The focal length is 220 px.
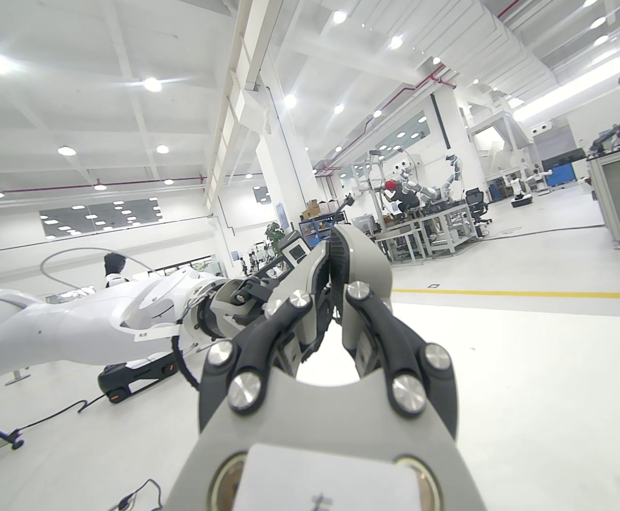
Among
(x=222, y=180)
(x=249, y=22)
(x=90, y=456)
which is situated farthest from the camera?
(x=222, y=180)

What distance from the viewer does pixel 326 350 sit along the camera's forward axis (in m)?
0.593

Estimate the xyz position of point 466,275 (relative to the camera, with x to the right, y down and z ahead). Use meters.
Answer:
(1.733, 0.454, 2.709)

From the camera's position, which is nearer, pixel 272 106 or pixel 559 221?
pixel 559 221

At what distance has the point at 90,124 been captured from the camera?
4.860 metres

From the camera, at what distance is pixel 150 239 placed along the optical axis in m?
6.667

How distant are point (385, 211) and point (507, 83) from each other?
6.075m

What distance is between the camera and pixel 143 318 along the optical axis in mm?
275

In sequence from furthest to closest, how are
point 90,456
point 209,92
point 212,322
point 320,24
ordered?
point 209,92
point 320,24
point 90,456
point 212,322

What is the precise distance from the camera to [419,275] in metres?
3.267

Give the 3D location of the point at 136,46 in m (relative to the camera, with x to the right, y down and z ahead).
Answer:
(-3.527, -3.540, 3.942)

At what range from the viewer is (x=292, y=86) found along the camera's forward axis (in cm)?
566.4

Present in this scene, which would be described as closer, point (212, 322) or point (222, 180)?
point (212, 322)

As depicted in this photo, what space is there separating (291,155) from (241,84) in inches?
70.86

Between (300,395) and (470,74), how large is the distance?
8.876 metres

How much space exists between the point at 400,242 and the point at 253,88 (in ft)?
15.848

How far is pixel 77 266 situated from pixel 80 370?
365.7 cm

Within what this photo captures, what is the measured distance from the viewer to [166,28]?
3.893 m

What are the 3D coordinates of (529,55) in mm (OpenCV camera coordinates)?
(5524, -5052, 5922)

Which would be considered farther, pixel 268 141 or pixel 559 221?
pixel 268 141

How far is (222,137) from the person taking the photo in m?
6.272

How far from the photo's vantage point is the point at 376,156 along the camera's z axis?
482.4 cm

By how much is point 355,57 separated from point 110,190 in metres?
7.891
